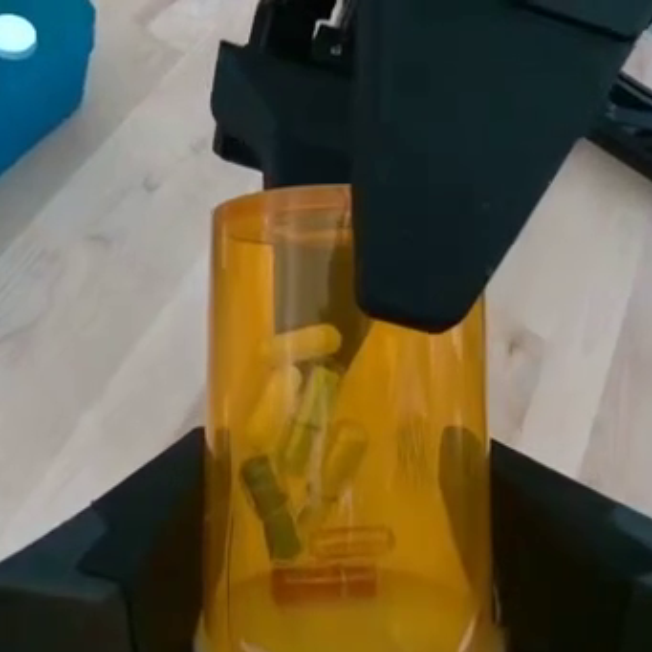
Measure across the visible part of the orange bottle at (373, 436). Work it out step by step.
Real size ≈ 3.9 cm
Edges: (209, 436), (486, 436)
Apparent size = 486 - 209 = 277 px
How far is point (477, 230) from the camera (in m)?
0.064
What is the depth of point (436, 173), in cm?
6.4
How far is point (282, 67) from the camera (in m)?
0.130
